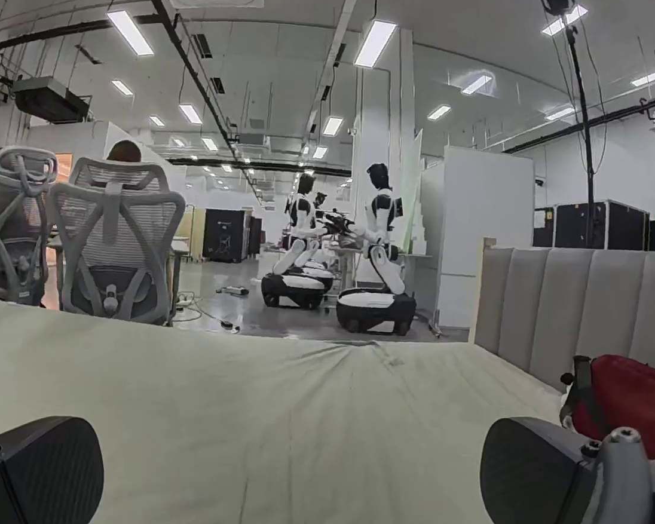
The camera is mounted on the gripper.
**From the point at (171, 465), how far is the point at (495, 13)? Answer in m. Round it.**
6.8

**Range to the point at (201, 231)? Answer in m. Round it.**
7.0

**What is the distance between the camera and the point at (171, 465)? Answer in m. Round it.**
0.4

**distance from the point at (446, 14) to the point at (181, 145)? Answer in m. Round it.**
6.3

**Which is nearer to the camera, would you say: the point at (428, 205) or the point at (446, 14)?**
point at (428, 205)

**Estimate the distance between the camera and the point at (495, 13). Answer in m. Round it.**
4.4

